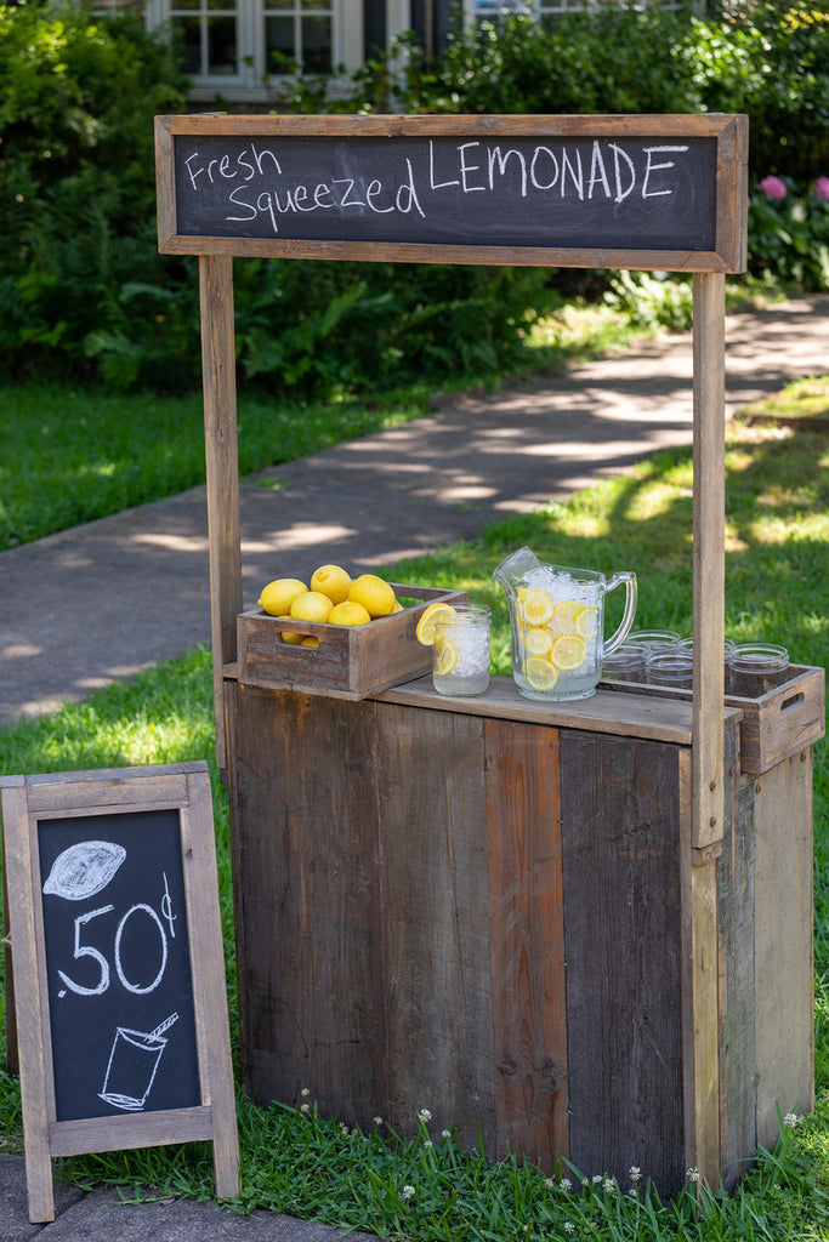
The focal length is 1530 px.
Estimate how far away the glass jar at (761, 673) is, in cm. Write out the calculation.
Endpoints: (726, 670), (788, 670)
Real span ≈ 11.5 cm
Span in pixels = 788 − 726 = 62 px
Depth = focal length × real span ÷ span in pixels = 1530 × 11.5 ÷ 62 = 283.8 cm
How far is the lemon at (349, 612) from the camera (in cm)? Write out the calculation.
Endpoints: (329, 613), (371, 618)
Real span ≈ 8.0 cm
Span in pixels = √((371 − 329)² + (618 − 613)²) = 42 px
Depth = focal length × real span ÷ span in pixels = 1530 × 8.0 ÷ 42 = 291.4 cm
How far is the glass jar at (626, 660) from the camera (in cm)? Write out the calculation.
Endpoints: (602, 662), (645, 662)
Real span ≈ 8.3 cm
Span in pixels = 645 − 602 = 43 px
Depth = focal length × real span ÷ span in pixels = 1530 × 8.3 ÷ 43 = 295.3 cm
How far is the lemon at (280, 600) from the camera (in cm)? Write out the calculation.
Endpoints: (295, 579), (268, 614)
Real span ≈ 8.7 cm
Span in pixels = √((295 − 268)² + (614 − 579)²) = 44 px
Depth = focal length × real span ÷ span in pixels = 1530 × 8.7 ÷ 44 = 302.5 cm
